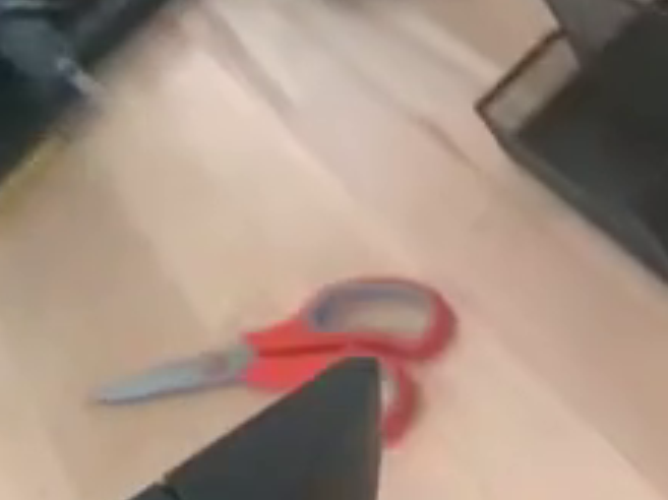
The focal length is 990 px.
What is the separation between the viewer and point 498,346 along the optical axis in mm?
401

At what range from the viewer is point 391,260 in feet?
1.49

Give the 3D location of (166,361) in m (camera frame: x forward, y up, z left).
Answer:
(0.499, -0.054, 0.078)

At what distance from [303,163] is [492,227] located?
0.12 meters

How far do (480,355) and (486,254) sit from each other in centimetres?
4.8

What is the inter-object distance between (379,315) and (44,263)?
0.23m

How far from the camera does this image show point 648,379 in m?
0.36

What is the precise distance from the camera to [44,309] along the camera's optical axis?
570 mm

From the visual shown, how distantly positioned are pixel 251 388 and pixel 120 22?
306mm

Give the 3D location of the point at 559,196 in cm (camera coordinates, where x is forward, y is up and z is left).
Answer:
(41.7, 2.3, -9.8)

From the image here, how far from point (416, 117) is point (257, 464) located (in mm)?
425

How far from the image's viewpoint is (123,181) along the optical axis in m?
0.59

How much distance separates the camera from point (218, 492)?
0.243 feet

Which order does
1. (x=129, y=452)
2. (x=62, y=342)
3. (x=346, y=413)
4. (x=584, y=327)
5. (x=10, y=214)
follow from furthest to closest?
1. (x=10, y=214)
2. (x=62, y=342)
3. (x=129, y=452)
4. (x=584, y=327)
5. (x=346, y=413)

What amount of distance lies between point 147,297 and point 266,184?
8.4 cm

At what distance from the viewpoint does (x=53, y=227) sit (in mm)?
604

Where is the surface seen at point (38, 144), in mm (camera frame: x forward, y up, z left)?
(654, 66, 180)

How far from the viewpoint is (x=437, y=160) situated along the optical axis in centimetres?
47.1

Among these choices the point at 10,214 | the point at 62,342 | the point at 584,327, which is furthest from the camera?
the point at 10,214

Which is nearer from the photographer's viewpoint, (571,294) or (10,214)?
(571,294)

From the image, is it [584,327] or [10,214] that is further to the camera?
[10,214]

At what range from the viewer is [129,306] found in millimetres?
535

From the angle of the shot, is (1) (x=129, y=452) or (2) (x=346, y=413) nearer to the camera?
(2) (x=346, y=413)
